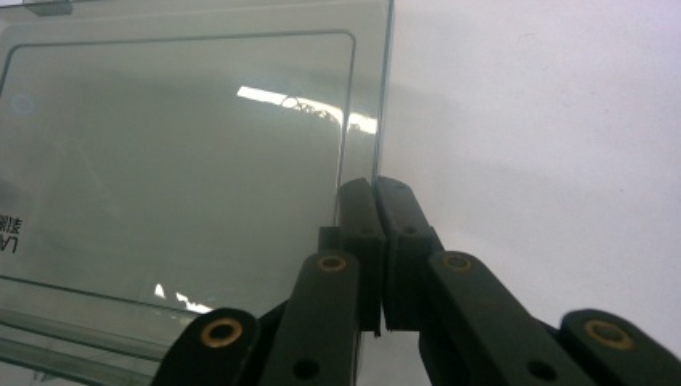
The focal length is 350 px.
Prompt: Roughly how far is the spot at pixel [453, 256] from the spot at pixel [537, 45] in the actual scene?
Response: ~5.1 inches

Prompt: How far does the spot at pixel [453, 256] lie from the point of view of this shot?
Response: ~2.9 inches

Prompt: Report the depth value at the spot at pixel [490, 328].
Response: ~2.1 inches

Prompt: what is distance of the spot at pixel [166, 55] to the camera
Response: ~7.2 inches

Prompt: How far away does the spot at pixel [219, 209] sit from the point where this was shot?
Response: ~6.2 inches

